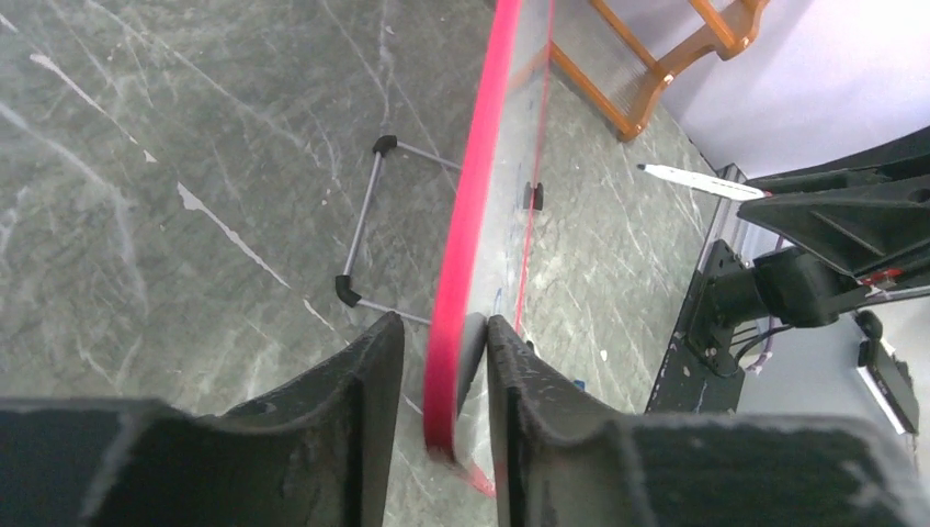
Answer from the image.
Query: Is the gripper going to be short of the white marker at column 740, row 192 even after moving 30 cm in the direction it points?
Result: No
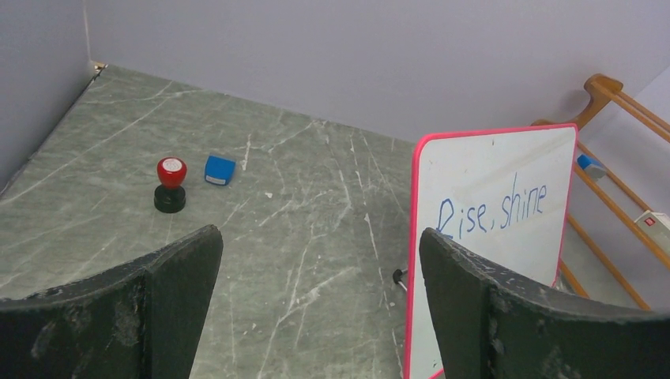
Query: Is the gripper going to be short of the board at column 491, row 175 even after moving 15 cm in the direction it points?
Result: Yes
